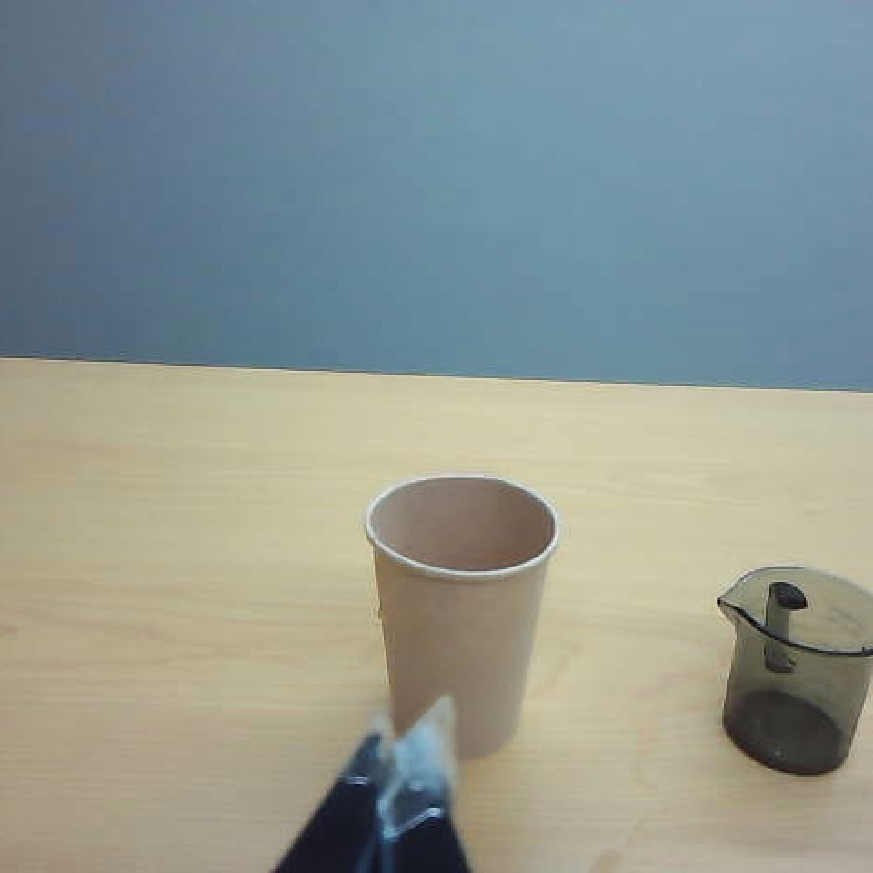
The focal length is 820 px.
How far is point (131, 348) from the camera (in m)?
0.733
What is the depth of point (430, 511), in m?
0.342
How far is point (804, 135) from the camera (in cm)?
64.0
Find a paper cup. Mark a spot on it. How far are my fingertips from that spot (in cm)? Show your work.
Where the fingertips would meet: at (389, 769), depth ≈ 9.5 cm
Paper cup: at (464, 544), depth ≈ 34.8 cm
Forward = object depth - fingertip depth = 34.8 - 9.5 = 25.3 cm
Right of the fingertips ≈ 0.7 cm
Down from the fingertips ≈ 0.7 cm
Total distance = √(forward² + right² + down²) = √(25.3² + 0.7² + 0.7²) = 25.3 cm
